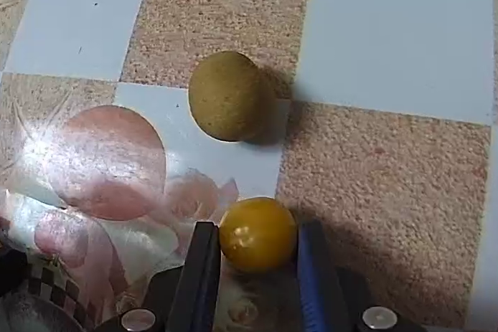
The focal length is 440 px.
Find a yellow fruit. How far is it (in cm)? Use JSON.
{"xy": [260, 229], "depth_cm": 11.5}
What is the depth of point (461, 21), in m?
0.136
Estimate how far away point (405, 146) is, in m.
0.132
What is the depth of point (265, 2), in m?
0.154
